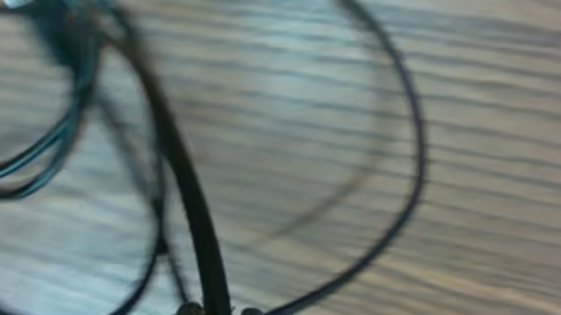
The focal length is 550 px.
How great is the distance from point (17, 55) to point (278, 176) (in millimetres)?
118

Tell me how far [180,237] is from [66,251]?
0.162ft

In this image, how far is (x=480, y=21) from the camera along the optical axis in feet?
0.75

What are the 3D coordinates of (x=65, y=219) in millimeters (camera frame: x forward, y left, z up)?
(228, 92, -26)

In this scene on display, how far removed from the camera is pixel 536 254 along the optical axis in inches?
10.04

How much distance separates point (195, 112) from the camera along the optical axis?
22.5 cm

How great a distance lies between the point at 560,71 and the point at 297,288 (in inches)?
5.67

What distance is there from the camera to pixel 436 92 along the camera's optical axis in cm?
23.4

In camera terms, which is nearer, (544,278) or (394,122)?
(394,122)

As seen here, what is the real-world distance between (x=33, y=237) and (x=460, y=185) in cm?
18.5

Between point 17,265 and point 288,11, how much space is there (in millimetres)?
158

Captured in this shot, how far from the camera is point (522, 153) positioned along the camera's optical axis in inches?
9.60

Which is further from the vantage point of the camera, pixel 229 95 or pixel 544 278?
pixel 544 278

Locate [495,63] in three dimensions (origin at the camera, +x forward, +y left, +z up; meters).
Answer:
(0.234, -0.088, 0.039)

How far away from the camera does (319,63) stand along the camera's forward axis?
0.741ft

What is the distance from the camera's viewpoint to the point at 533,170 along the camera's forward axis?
24.6 cm

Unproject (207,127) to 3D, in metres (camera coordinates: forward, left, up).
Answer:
(0.227, 0.031, 0.013)

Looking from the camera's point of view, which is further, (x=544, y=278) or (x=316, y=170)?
(x=544, y=278)

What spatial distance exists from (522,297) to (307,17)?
158 millimetres

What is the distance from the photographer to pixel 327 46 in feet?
0.74

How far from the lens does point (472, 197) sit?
9.67 inches
